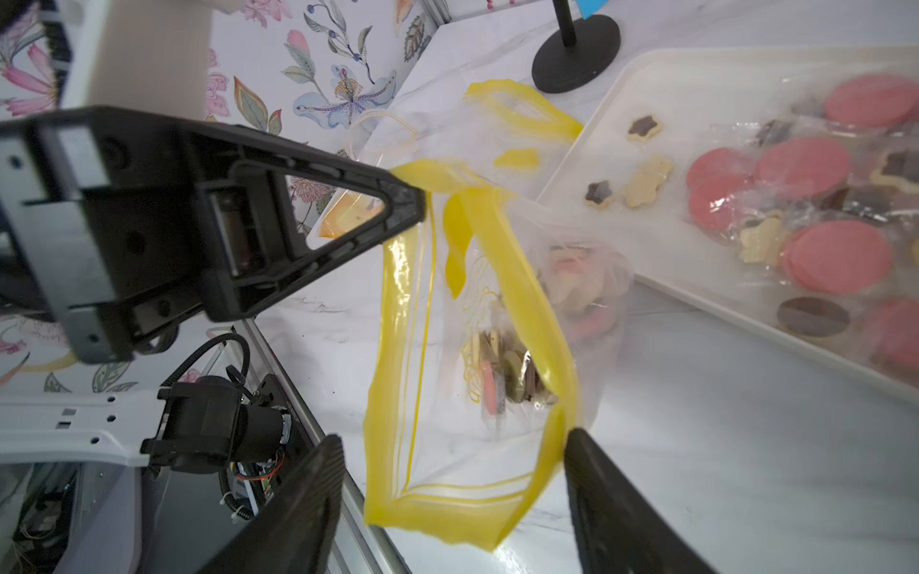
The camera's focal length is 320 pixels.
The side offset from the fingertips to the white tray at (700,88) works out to 24.4 centimetres to the right.
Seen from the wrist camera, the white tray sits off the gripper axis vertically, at 10.0 centimetres up.
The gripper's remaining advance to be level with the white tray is 29.7 centimetres.
